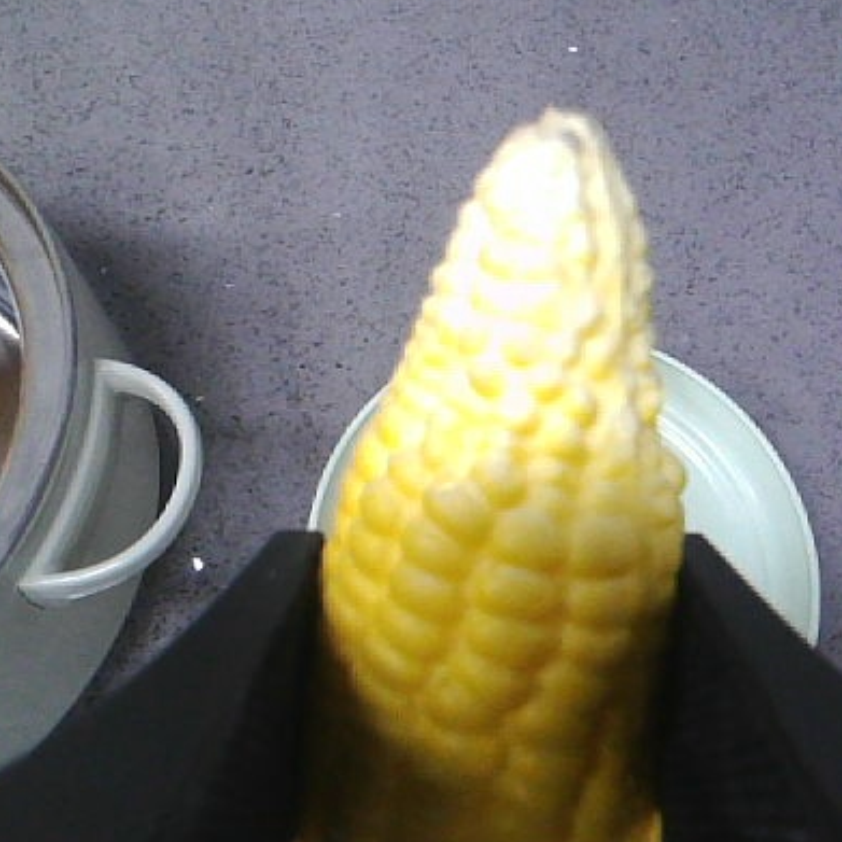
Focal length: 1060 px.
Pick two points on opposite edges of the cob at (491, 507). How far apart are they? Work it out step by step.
Actual span ≈ 3.4 cm
Endpoints: (341, 497), (681, 521)
Span in the image = sqrt((681 - 341)^2 + (521 - 497)^2) = 341 px
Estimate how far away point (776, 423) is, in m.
0.439
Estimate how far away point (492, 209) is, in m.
0.104
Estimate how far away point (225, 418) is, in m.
0.431
